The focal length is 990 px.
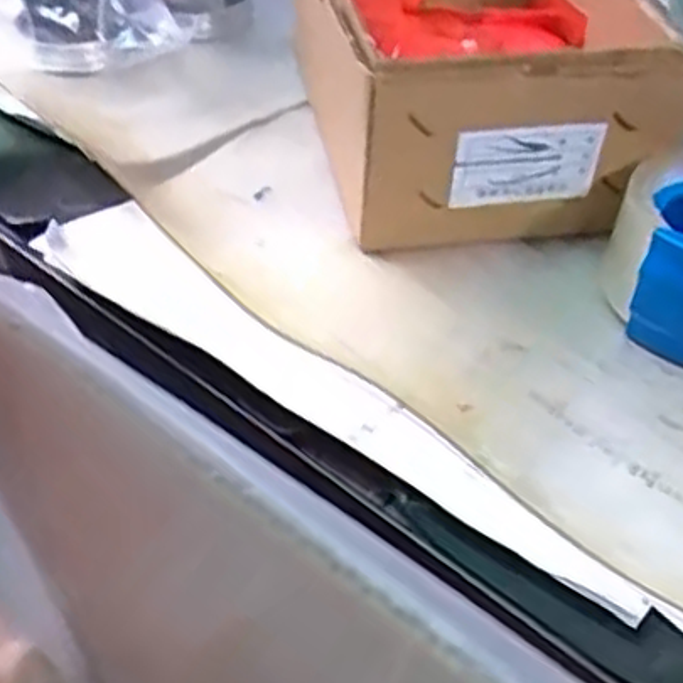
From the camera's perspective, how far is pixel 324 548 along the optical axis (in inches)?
7.32

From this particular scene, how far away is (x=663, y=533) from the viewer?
0.359 meters

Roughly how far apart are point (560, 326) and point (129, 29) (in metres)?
0.292

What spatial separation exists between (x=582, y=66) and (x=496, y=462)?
0.174m

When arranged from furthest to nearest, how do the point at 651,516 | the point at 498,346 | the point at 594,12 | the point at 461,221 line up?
the point at 594,12, the point at 461,221, the point at 498,346, the point at 651,516

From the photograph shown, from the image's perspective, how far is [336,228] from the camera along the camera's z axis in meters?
0.480

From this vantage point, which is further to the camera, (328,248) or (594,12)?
(594,12)

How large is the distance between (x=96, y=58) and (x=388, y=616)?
472 millimetres

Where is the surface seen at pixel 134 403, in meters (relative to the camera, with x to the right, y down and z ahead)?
(-0.045, 0.013, 0.214)

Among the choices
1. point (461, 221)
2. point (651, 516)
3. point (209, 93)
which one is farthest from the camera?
point (209, 93)

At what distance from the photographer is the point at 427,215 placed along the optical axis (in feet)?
1.478

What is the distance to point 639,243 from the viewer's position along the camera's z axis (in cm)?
42.1

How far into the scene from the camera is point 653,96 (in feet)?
1.393

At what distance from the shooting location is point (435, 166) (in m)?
0.432

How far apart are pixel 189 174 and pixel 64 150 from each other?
66 mm

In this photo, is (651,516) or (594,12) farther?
(594,12)

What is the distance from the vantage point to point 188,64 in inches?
22.80

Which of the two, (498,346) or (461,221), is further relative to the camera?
(461,221)

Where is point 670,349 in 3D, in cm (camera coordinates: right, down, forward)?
(14.1, 0.4, 42.0)

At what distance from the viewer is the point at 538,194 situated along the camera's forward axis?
45.4cm

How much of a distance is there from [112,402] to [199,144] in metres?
0.341

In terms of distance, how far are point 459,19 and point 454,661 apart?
432 millimetres

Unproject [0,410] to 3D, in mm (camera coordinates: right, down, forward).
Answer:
(-90, 18, 261)
